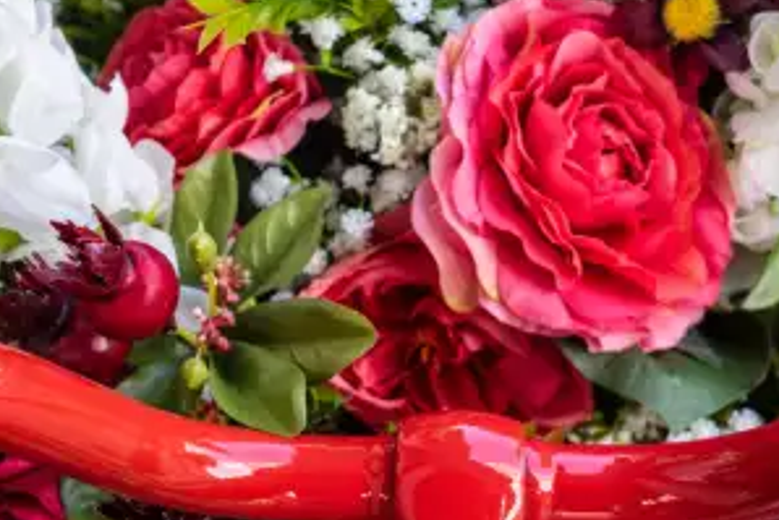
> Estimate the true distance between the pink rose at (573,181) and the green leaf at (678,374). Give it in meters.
0.082
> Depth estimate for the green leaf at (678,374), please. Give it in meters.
0.665
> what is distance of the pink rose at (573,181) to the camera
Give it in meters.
0.623
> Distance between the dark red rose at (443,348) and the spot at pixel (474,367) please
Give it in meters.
0.015
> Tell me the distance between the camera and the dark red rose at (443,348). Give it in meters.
0.653
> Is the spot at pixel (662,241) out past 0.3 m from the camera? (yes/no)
Yes.
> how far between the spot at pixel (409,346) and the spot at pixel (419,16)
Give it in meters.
0.109
